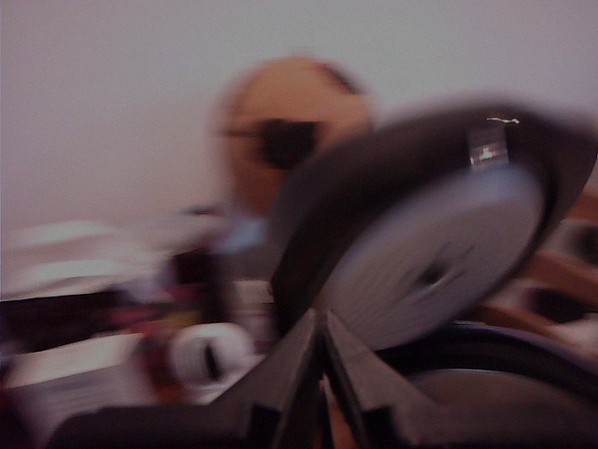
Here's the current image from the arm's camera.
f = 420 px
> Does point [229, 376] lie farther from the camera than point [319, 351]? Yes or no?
yes
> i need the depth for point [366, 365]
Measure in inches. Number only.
3.7
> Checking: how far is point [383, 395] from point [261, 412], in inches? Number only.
1.1
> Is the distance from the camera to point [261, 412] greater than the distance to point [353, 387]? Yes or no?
no
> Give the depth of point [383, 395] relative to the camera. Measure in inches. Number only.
3.2
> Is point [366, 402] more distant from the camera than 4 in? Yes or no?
no
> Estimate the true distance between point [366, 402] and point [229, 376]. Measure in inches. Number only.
18.7
